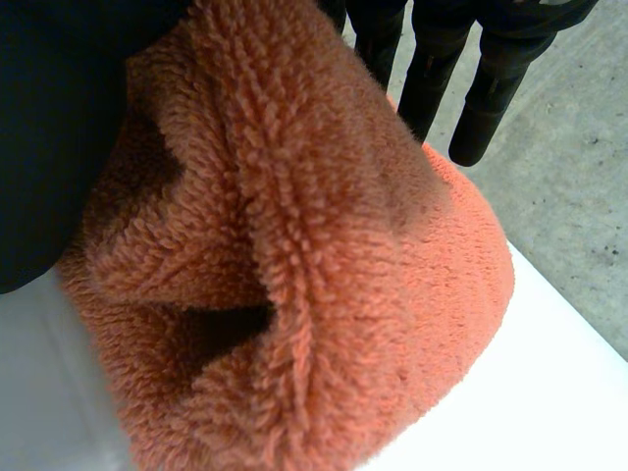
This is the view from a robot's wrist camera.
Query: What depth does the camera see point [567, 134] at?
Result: 47.8 cm
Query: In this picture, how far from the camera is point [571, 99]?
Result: 47.3 cm
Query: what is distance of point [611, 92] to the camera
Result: 45.1 cm
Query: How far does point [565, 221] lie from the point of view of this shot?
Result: 48.3 cm
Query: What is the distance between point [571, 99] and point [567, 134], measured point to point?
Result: 4.3 cm
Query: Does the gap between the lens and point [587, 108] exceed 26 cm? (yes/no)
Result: yes
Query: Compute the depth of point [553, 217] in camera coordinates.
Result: 49.0 cm
